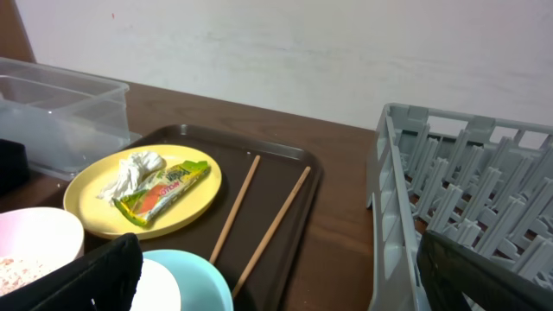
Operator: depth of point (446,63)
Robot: Point (446,63) sits about 19.3 in away.
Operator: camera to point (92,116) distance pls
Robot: Roughly 15.2 in from the viewpoint.
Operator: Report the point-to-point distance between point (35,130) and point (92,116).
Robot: That's roughly 2.6 in.
